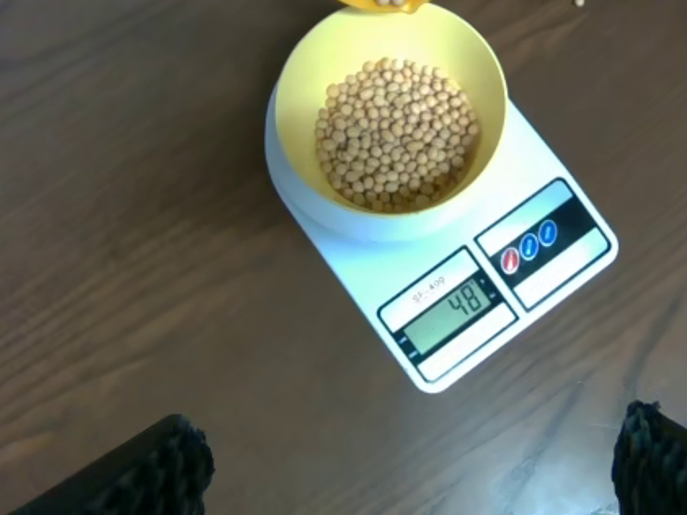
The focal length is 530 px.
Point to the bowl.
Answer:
[296,77]

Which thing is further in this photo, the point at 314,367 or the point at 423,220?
the point at 314,367

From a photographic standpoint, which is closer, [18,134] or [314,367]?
[314,367]

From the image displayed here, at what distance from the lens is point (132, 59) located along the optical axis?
0.392 m

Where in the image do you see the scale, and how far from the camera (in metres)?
[539,281], 0.307 metres

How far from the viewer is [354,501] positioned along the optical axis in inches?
12.58

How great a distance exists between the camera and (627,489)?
0.087 meters

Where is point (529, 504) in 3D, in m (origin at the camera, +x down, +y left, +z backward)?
(0.148, -0.111, -0.303)

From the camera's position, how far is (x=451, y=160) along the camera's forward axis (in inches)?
11.59

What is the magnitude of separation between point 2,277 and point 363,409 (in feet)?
0.833

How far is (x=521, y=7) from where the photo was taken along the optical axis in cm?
35.4

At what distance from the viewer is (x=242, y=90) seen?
37.5cm

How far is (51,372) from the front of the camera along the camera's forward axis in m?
0.362

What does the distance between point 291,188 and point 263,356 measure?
0.118 metres

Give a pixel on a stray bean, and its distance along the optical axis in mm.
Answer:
(583,0), 347 mm

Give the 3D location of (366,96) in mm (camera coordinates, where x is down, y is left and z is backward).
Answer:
(-93, -14, -308)

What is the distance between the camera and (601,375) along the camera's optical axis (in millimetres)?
308

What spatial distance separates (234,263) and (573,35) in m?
0.276

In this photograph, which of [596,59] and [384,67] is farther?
[596,59]

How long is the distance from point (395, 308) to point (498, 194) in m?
0.093
